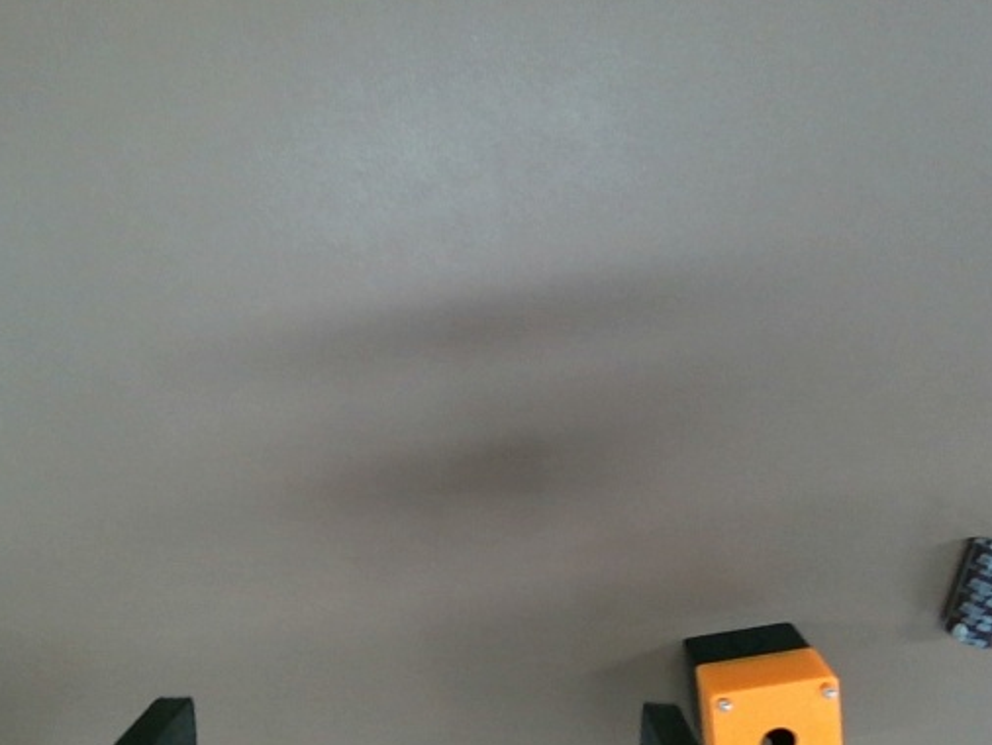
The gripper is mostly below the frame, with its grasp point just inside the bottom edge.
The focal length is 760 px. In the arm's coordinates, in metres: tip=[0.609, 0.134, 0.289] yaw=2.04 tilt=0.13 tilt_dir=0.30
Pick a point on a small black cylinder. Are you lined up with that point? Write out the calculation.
Small black cylinder: at (985, 591)
Spot straight below the gripper: (462, 426)
Error right in the image ≈ 0.312 m
Error up in the image ≈ -0.100 m
Image right, in the arm's axes = (cos(yaw), sin(yaw)) = (cos(2.04), sin(2.04)) = (-0.452, 0.892)
Image up, in the arm's axes = (-sin(yaw), cos(yaw)) = (-0.892, -0.452)
Move = error right × image right + error up × image up = 0.312 × (-0.452, 0.892) + (-0.100) × (-0.892, -0.452) = (-0.052, 0.324) m
New position = tip + move = (0.609, 0.134) + (-0.052, 0.324) = (0.557, 0.458) m
Distance to move = √((-0.052)² + 0.324²) = 0.328 m
Lined up (within 0.02 m)? 0.328 ≥ 0.02, so no
